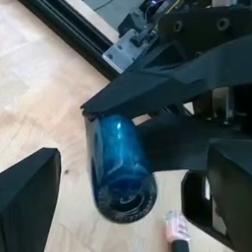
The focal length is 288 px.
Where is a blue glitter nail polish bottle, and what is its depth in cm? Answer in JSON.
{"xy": [119, 166], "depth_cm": 8.4}
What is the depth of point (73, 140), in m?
0.292
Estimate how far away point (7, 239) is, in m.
0.062
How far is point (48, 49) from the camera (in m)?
0.374
